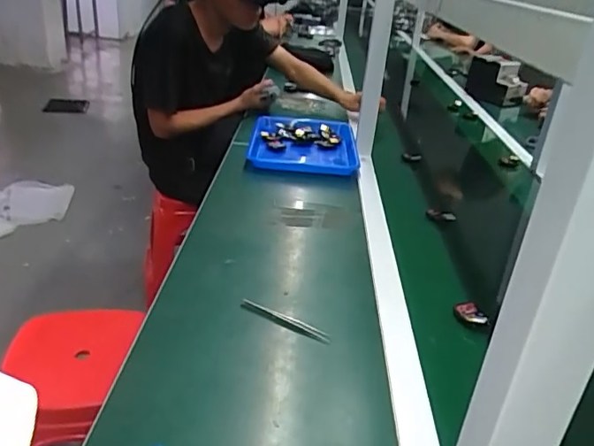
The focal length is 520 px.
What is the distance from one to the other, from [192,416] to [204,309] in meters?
0.173

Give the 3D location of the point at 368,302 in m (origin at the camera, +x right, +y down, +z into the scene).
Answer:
(0.100, 0.111, 0.728)

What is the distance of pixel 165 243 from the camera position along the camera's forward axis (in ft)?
5.619

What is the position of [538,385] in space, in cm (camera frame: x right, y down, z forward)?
(12.9, 8.7, 27.5)

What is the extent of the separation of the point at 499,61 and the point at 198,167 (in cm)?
103.8

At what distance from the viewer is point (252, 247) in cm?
80.4

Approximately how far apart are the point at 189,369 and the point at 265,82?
941 mm

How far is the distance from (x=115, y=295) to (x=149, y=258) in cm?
50.2

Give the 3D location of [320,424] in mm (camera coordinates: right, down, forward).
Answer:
(24, 207, 536)

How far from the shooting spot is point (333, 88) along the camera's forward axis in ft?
4.669

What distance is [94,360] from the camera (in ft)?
3.241

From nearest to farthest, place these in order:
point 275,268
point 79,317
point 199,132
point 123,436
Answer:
point 123,436 → point 275,268 → point 79,317 → point 199,132

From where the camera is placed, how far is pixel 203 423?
0.514 meters

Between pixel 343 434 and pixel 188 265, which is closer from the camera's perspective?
pixel 343 434

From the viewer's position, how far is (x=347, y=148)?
1.312 meters

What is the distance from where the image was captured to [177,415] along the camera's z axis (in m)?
0.518

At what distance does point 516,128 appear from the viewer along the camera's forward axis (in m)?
1.855

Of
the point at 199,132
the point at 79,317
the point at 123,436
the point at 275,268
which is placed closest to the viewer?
the point at 123,436

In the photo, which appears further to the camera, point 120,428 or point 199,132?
point 199,132

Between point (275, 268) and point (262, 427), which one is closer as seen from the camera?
point (262, 427)

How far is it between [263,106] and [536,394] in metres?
1.216

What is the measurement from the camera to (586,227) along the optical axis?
0.230 m

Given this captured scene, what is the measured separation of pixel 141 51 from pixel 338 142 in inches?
23.73
